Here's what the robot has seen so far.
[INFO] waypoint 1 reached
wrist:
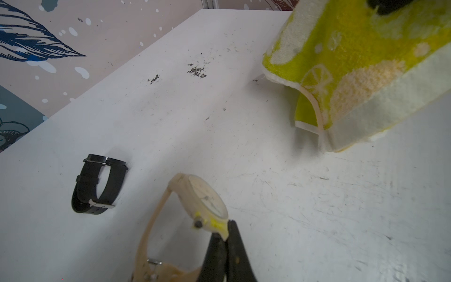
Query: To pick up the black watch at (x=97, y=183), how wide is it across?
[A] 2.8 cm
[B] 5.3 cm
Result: [B] 5.3 cm
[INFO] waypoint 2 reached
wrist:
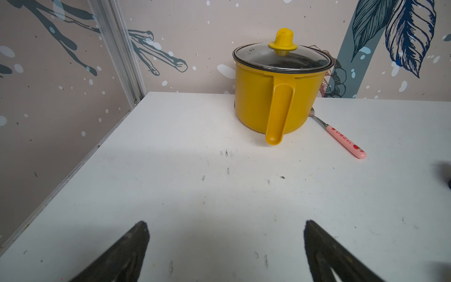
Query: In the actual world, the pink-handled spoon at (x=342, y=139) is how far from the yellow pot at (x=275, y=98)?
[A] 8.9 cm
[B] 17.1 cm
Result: [B] 17.1 cm
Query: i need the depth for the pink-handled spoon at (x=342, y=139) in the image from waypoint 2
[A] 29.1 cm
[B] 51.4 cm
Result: [A] 29.1 cm
